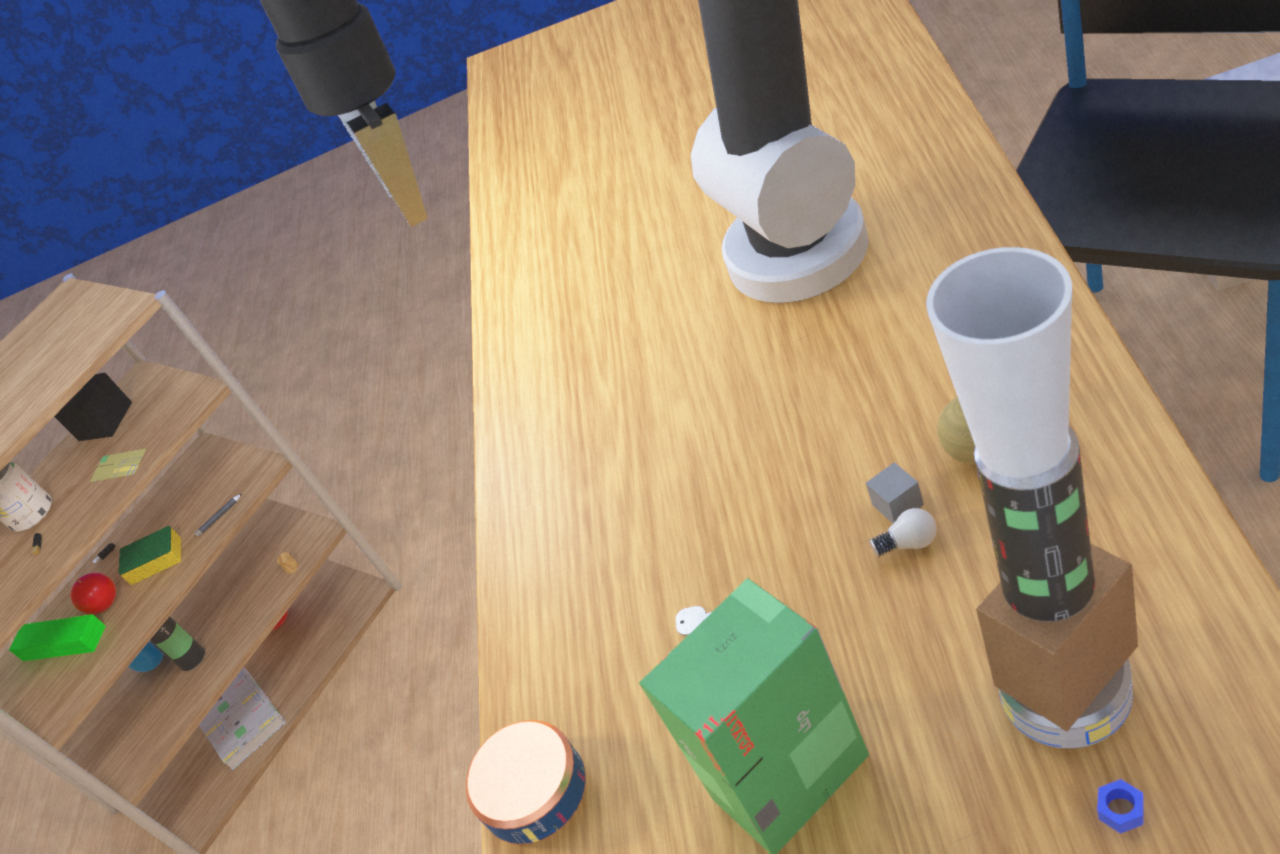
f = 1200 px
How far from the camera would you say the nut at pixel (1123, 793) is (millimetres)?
Around 749 millimeters.
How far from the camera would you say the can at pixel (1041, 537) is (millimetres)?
Around 647 millimeters.
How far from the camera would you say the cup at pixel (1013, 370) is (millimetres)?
Around 553 millimeters.
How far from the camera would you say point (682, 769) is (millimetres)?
Around 870 millimeters.
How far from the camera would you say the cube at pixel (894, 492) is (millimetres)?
Around 937 millimeters.
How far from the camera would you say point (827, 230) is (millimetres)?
Around 1134 millimeters.
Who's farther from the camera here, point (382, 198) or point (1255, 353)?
It's point (382, 198).
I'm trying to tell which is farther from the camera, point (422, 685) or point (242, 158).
Point (242, 158).
